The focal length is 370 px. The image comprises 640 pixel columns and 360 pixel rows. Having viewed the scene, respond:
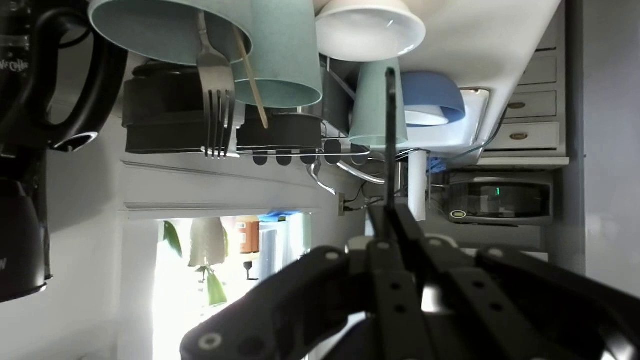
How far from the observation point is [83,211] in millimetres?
552

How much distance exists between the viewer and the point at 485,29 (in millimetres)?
439

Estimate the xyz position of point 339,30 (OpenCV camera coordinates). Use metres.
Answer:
(0.019, -0.170, 0.412)

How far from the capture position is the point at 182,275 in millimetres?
816

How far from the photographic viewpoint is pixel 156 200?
2.226ft

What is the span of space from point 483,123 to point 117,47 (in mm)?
703

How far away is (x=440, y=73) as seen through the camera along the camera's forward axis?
1.910ft

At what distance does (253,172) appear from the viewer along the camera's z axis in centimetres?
97.5

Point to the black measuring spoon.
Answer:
[390,135]

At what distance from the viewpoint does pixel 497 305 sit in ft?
0.292

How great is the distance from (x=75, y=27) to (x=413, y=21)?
29.7cm

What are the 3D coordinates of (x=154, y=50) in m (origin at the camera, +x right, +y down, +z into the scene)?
(-0.110, -0.086, 0.241)

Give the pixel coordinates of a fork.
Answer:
(217,84)

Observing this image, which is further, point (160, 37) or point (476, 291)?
point (160, 37)

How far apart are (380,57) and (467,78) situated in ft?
0.689

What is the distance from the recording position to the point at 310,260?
0.116 meters

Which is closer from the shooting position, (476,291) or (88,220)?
(476,291)

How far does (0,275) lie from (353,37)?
389 mm

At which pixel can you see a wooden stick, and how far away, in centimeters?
(252,82), 27.2 centimeters

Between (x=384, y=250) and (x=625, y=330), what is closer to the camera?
(x=625, y=330)
